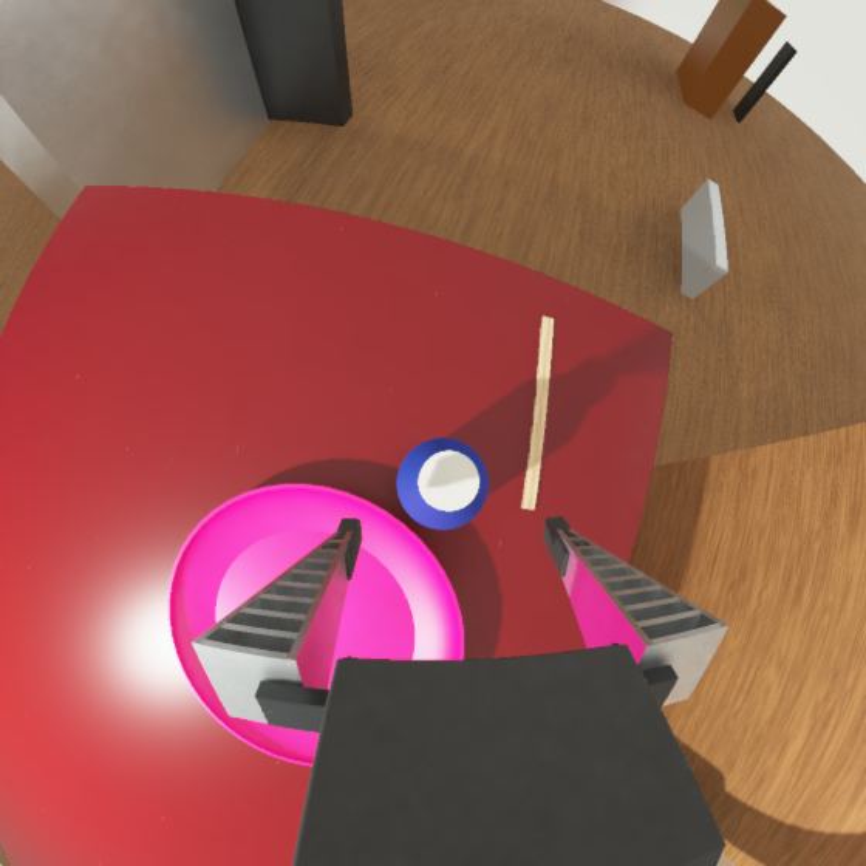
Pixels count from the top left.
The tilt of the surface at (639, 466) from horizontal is 0°.
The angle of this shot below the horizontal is 80°.
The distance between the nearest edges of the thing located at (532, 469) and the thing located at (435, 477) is 0.04m.
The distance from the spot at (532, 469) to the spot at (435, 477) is 0.14m.
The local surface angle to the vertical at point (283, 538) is 88°.
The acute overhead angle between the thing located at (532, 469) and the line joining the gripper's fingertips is 81°.
